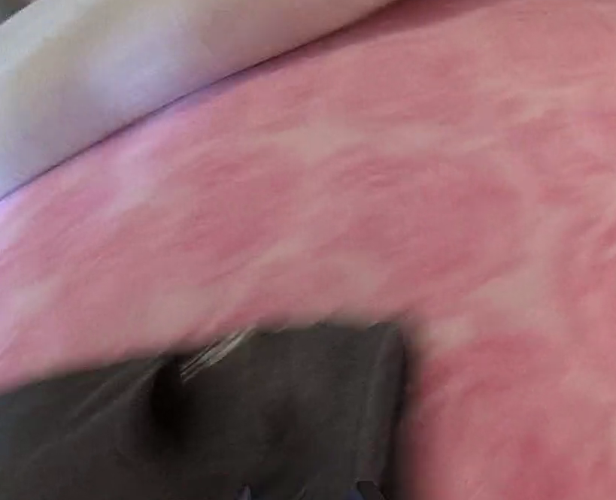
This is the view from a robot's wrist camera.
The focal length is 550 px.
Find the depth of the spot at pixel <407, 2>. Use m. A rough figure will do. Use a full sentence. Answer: The spot at pixel <407, 2> has a depth from the camera of 0.44 m.
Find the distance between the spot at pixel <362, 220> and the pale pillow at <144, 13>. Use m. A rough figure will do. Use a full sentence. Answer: The pale pillow at <144, 13> lies at a distance from the spot at pixel <362, 220> of about 0.31 m.
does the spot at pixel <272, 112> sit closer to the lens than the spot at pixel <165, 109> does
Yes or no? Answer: Yes.
